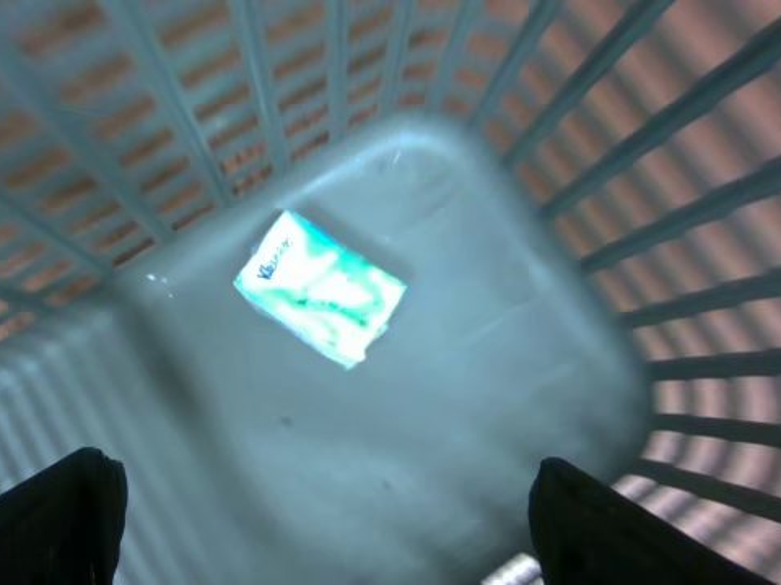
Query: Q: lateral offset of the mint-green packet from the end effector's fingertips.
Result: Left 0.7 cm.
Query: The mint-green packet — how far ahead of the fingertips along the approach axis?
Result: Approximately 17.3 cm.
